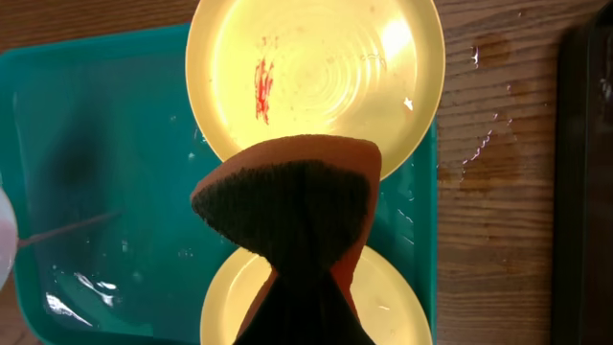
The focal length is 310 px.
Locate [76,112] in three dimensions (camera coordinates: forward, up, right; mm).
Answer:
(300, 57, -221)

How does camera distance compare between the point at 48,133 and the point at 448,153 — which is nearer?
the point at 448,153

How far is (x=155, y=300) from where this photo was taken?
306mm

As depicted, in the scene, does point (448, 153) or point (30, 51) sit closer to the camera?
point (448, 153)

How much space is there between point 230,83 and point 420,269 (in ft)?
0.69

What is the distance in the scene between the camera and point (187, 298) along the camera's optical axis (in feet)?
0.97

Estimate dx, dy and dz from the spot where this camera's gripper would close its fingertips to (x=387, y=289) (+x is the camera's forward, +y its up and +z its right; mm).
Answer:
(148, -58, 66)

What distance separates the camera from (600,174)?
213 mm

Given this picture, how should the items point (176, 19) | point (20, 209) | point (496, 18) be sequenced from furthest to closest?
point (20, 209) → point (176, 19) → point (496, 18)

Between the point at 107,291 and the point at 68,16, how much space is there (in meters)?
0.27

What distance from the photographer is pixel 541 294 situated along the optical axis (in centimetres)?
23.3

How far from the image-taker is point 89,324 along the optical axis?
1.074 ft

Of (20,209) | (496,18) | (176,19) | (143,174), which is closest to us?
(496,18)

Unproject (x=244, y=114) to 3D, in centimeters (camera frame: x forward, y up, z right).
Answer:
(25.1, 4.6, -4.8)

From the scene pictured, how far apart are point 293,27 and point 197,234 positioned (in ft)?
0.65

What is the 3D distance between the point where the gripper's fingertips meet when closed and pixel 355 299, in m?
0.18

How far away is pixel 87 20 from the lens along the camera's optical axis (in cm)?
28.7

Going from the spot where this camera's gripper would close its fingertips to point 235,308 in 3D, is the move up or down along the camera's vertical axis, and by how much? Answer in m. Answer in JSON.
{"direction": "down", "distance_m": 0.087}

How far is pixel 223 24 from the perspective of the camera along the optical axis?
23.3cm

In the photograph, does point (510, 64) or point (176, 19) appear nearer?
point (510, 64)

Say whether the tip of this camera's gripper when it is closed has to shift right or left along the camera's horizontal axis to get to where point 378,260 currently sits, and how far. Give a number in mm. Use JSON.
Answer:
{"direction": "right", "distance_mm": 57}

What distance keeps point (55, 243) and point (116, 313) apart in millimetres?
99

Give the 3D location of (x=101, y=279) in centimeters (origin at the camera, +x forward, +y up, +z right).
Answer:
(31.7, -11.1, -20.8)

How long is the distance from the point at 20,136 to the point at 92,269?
0.16 metres

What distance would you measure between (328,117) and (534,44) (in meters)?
0.15

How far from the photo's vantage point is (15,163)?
1.041 feet

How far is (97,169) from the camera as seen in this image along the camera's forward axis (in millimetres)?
302
